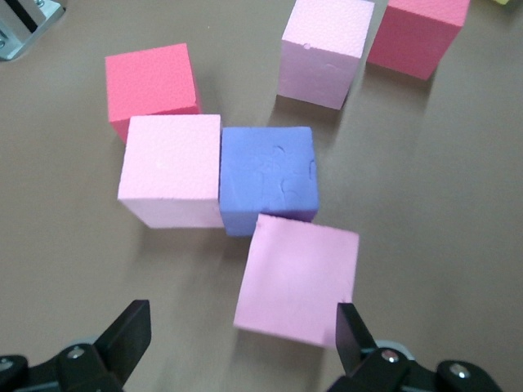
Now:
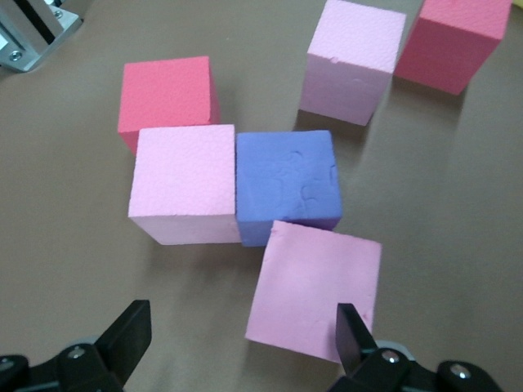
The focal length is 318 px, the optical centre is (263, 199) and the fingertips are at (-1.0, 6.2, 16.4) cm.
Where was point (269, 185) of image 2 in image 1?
[251, 178]
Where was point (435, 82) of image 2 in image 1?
[404, 67]
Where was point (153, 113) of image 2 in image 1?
[140, 100]
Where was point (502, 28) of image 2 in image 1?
[463, 16]
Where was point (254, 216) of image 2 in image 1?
[236, 207]
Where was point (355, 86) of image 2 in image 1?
[327, 71]
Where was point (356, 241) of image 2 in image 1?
[335, 232]
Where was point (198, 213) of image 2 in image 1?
[183, 197]
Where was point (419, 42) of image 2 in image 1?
[388, 30]
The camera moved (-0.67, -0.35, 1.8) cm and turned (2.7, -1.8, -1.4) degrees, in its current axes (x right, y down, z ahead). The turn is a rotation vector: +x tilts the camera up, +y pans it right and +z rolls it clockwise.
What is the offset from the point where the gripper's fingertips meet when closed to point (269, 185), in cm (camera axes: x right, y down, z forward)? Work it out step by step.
Same point in image 1: (251, 178)
Lens distortion: small
Without the rotation = (251, 178) rotated by (-2.7, 1.8, 1.4) degrees = (261, 193)
Parallax in x = 261 − 269 = -8 px, too small to triangulate
Depth ≈ 18.8 cm
Right of the camera = (x − centre x) × depth / focal length = (269 − 263) × 18.8 / 318 = 0.4 cm
Down from the camera = (y − centre y) × depth / focal length = (185 − 199) × 18.8 / 318 = -0.8 cm
From the fingertips = (right, down, depth) − fingertips = (0.4, -0.8, 18.8) − (-1.0, 6.2, 16.4) = (1.4, -7.0, 2.4) cm
Is that point where the fingertips would close? no
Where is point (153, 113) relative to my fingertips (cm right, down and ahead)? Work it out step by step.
Same point in image 1: (140, 100)
Lens distortion: small
Without the rotation = (140, 100) rotated by (-2.7, 1.8, 1.4) degrees = (155, 114)
Parallax in x = 155 − 153 = 2 px, too small to triangulate
Depth ≈ 20.9 cm
Right of the camera = (x − centre x) × depth / focal length = (153 − 263) × 20.9 / 318 = -7.2 cm
Down from the camera = (y − centre y) × depth / focal length = (113 − 199) × 20.9 / 318 = -5.7 cm
From the fingertips = (right, down, depth) − fingertips = (-7.2, -5.7, 20.9) − (-1.0, 6.2, 16.4) = (-6.2, -11.9, 4.5) cm
Is that point where the fingertips would close? no
